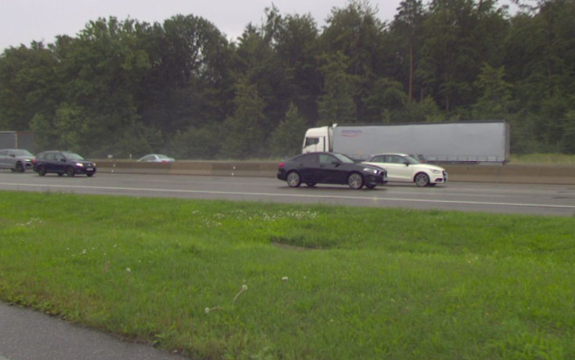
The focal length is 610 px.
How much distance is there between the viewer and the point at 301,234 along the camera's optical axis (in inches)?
470

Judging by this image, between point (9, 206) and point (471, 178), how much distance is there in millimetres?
22667

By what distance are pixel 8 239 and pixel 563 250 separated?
356 inches

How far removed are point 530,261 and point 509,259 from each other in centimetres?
30

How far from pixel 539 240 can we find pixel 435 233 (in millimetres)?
1766

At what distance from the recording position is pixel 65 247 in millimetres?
9048

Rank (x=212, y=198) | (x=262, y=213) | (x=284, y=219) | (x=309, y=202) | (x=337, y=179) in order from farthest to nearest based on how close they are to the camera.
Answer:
(x=337, y=179) → (x=212, y=198) → (x=309, y=202) → (x=262, y=213) → (x=284, y=219)

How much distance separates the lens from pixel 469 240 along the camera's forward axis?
10766 millimetres

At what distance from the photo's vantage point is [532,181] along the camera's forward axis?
30263 millimetres

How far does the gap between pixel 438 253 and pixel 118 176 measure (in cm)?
3601

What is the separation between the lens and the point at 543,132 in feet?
245

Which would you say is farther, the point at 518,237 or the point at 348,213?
the point at 348,213

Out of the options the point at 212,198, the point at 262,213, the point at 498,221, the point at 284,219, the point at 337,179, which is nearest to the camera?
the point at 498,221

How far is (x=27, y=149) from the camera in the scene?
70.2m

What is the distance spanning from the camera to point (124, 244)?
9812 mm

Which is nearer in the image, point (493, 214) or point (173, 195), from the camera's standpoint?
point (493, 214)

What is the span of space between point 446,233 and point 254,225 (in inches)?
156

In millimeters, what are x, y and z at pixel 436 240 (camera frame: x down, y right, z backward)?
(1027, 2634, -10921)

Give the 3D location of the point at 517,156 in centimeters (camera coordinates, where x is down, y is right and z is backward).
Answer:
(-170, 1656, -4457)

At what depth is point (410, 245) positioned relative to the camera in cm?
1064

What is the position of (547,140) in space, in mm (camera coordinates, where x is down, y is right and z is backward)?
(-4392, 29633, -70735)

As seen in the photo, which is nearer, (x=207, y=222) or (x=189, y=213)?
(x=207, y=222)

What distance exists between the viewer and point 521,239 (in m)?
10.6
